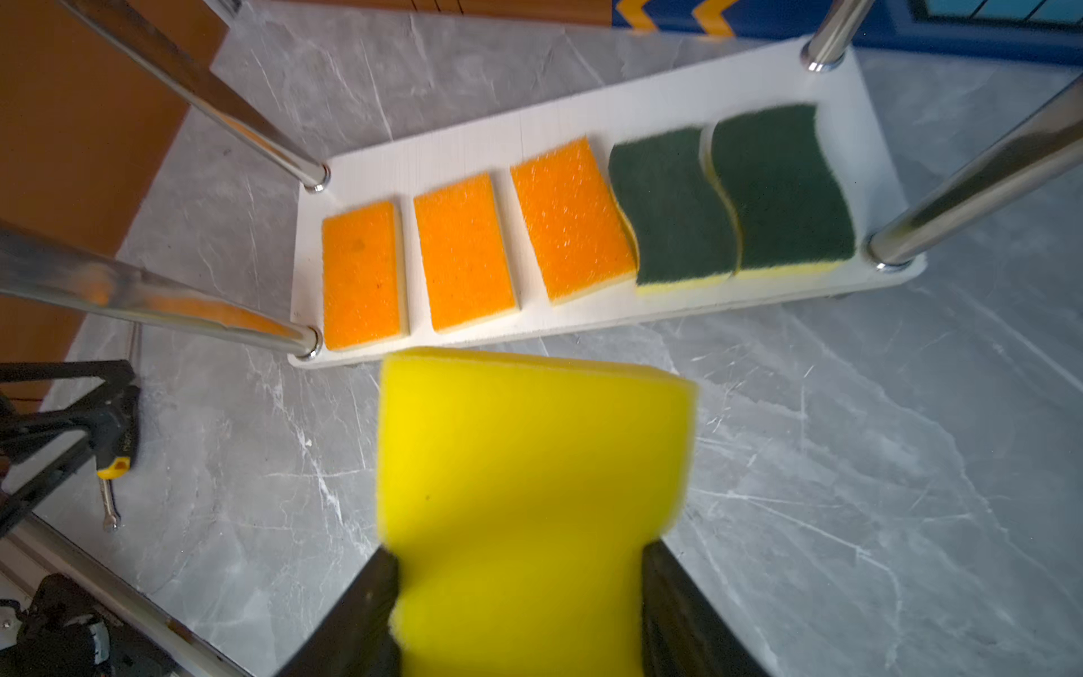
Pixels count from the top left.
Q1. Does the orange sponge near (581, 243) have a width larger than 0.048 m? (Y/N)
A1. Y

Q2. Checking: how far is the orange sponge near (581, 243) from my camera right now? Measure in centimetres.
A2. 28.9 cm

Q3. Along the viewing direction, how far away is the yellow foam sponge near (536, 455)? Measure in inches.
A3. 3.4 in

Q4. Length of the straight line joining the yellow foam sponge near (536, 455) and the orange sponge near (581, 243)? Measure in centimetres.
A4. 22.4 cm

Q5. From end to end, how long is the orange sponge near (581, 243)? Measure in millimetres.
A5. 114 mm

